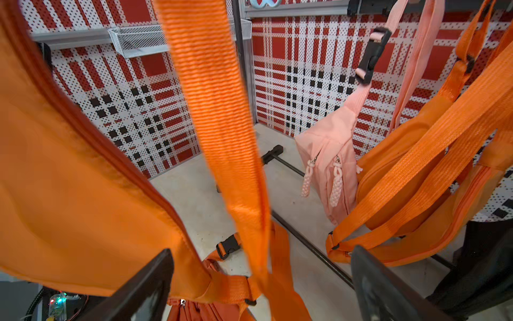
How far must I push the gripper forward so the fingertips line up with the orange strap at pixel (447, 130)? Roughly 13.3 centimeters ahead of the tips.
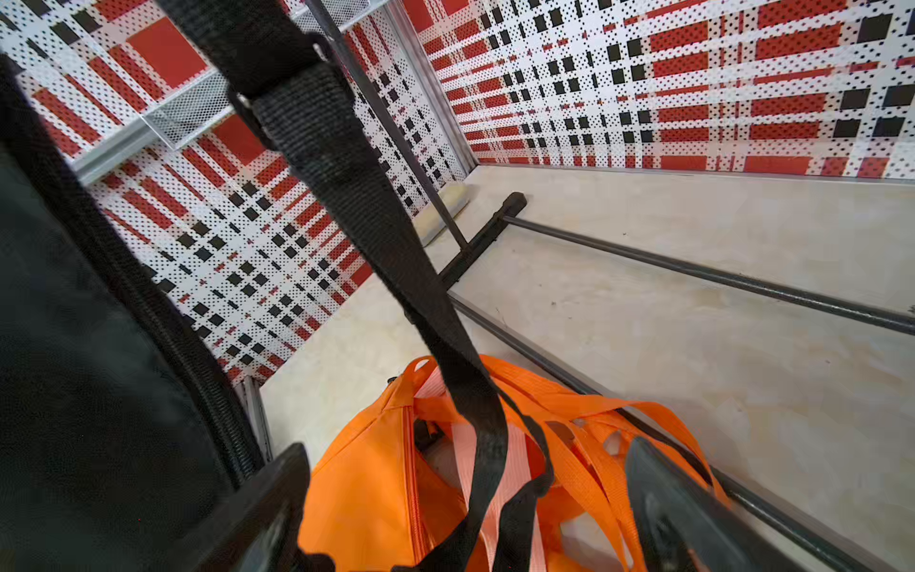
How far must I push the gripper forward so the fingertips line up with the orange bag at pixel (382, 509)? Roughly 10.4 centimeters ahead of the tips.
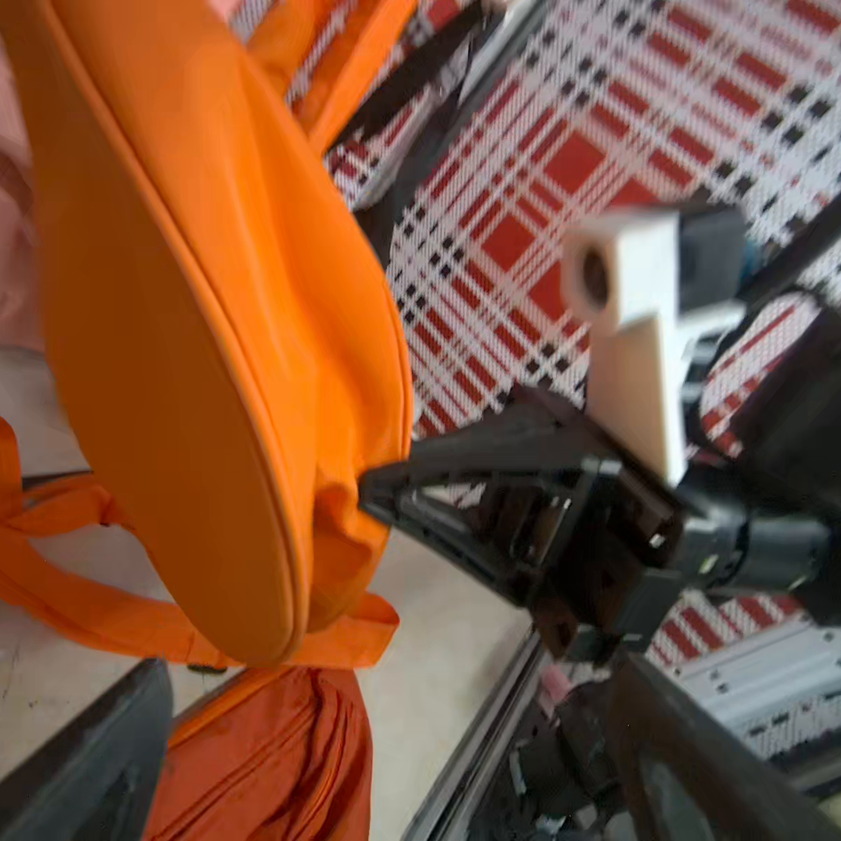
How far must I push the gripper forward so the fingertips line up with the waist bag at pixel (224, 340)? Roughly 4.3 centimeters ahead of the tips.
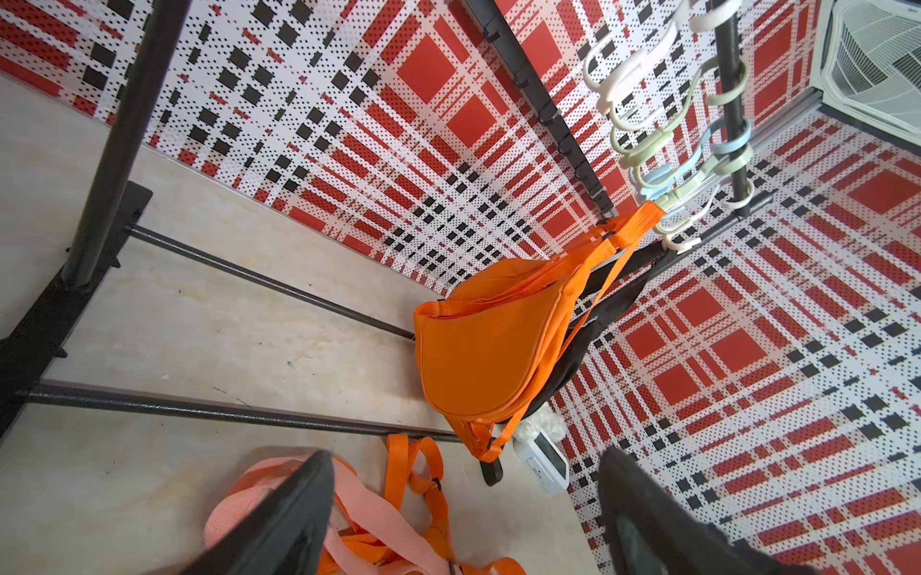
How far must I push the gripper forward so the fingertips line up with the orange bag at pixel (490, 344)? Roughly 29.8 centimeters ahead of the tips.
